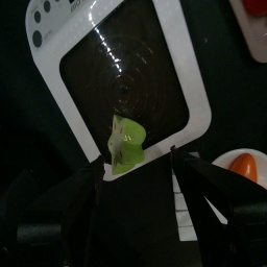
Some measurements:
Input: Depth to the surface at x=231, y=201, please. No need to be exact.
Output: 72 mm.
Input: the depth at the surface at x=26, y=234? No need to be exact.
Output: 69 mm.
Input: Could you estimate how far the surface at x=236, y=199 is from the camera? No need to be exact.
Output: 72 mm.
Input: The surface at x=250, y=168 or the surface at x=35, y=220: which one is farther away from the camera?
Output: The surface at x=250, y=168.
